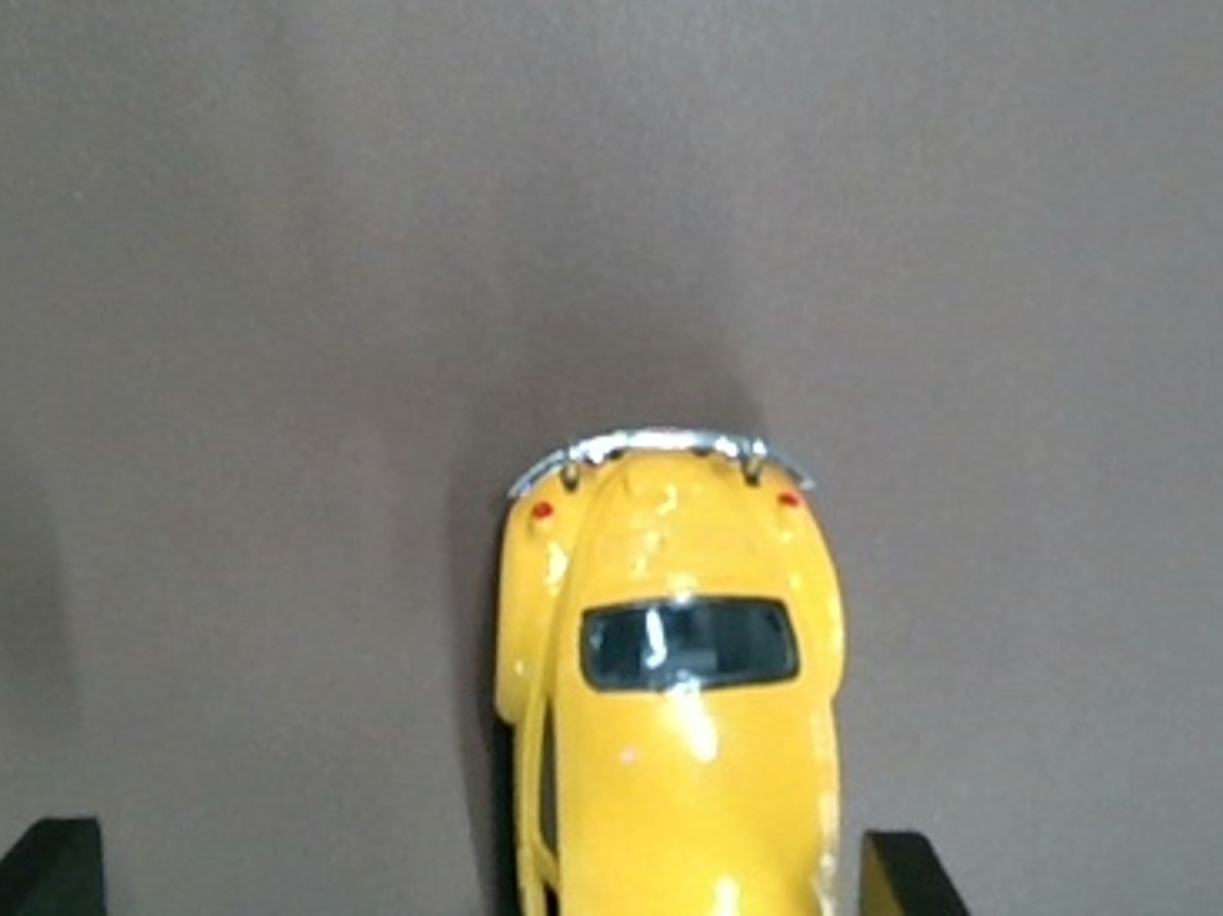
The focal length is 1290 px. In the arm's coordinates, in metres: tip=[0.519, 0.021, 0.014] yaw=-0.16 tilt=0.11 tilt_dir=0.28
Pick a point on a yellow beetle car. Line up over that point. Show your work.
Yellow beetle car: at (671, 614)
Spot straight below the gripper: (486, 790)
Offset right in the picture ≈ 0.022 m
Offset up in the picture ≈ 0.032 m
Picture right, in the arm's axes = (cos(yaw), sin(yaw)) = (cos(-0.16), sin(-0.16)) = (0.987, -0.159)
Picture up, in the arm's axes = (-sin(yaw), cos(yaw)) = (0.159, 0.987)
Move = offset right * picture right + offset up * picture up = 0.022 * (0.987, -0.159) + 0.032 * (0.159, 0.987) = (0.027, 0.028) m
Target = tip + move = (0.519, 0.021) + (0.027, 0.028) = (0.546, 0.049) m
Length of the move = sqrt(0.027^2 + 0.028^2) = 0.039 m
Lined up before moving (within 0.02 m)? 0.039 >= 0.02, so no
